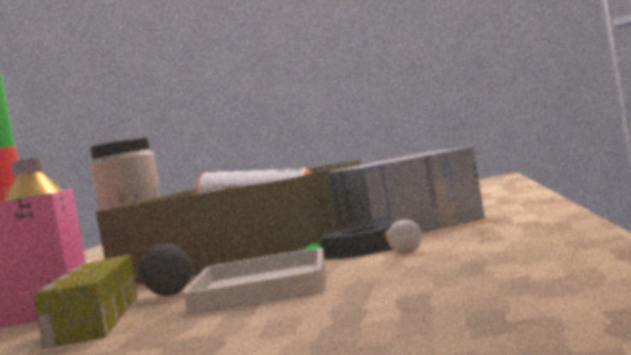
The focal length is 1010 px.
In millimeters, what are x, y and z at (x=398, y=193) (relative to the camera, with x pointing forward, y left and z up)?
(960, -78, -16)

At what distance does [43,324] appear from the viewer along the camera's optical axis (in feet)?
2.116

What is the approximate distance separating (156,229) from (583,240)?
398 mm

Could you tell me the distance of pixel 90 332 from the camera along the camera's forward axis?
647mm

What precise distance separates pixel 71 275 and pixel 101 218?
0.220 meters

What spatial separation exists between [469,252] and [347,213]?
0.231 metres

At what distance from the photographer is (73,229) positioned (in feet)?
2.858

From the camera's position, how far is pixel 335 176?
0.991 m

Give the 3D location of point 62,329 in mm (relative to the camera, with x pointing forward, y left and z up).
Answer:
(646, 164, -99)

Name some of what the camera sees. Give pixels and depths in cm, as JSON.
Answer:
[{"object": "tray", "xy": [256, 289], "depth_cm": 68.4}, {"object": "ball", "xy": [165, 269], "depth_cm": 79.2}, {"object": "box", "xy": [409, 190], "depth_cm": 96.6}]

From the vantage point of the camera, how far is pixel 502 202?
1.148 meters

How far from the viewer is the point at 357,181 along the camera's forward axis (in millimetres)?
957

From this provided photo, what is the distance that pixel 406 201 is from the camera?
0.963m

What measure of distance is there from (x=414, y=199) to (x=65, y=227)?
1.089ft

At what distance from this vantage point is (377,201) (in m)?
0.948
